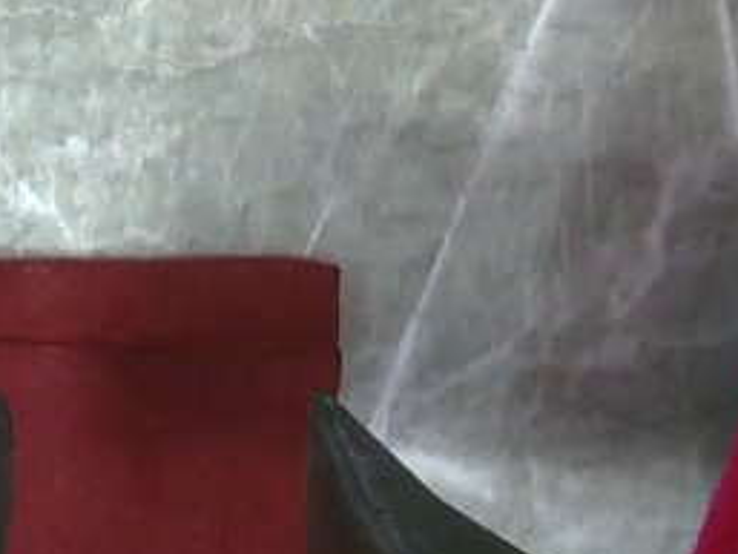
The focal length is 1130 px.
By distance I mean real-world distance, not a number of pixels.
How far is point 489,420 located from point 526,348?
0.042ft

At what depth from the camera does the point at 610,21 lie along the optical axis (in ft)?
0.53

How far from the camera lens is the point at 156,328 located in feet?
0.55

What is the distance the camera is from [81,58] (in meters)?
0.15

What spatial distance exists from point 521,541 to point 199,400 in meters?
0.06

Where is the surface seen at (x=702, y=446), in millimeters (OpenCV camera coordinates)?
(50, 26, 183)

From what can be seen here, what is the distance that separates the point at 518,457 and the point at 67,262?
76 millimetres

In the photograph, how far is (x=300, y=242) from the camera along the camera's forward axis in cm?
16.6

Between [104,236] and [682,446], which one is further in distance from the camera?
[682,446]

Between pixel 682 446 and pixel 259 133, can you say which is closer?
pixel 259 133

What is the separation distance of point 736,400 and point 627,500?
23mm

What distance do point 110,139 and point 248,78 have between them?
0.02 metres

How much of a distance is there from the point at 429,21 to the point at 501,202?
2.8cm

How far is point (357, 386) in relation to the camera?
17.4cm

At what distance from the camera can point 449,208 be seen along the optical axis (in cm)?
16.6

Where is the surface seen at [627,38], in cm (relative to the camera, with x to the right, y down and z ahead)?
(3.5, -3.3, 16.2)

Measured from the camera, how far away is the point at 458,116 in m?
0.16

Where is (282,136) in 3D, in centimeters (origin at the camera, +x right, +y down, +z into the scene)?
(-1.3, -2.0, 16.0)

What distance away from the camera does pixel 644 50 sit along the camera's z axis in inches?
6.39

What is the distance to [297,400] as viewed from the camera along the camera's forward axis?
0.568ft
